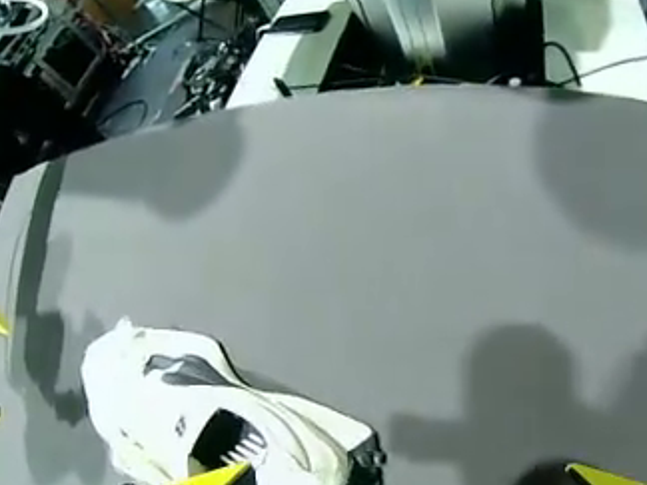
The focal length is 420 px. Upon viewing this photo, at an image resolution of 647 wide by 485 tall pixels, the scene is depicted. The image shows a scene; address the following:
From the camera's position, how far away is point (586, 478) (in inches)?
2.95

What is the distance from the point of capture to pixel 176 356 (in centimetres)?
29.8

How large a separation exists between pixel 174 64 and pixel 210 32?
0.268 m

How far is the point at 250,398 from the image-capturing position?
0.236 meters

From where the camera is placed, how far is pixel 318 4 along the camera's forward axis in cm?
92.5

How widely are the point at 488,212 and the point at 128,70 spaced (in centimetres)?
299.8

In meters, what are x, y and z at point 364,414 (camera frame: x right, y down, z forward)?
(0.025, 0.118, 0.274)

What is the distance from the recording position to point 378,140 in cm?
36.7

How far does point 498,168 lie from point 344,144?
0.459ft

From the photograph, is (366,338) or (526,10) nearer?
(366,338)

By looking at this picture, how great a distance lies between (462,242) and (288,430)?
0.584 feet

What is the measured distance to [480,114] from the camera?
338 millimetres

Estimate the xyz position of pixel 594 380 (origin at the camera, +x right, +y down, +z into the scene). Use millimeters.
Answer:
(170, 84, 218)

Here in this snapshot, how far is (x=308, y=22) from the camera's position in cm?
88.7

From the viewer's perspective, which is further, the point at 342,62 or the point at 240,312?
the point at 342,62

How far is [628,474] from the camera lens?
0.598 feet

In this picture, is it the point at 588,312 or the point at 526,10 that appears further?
the point at 526,10
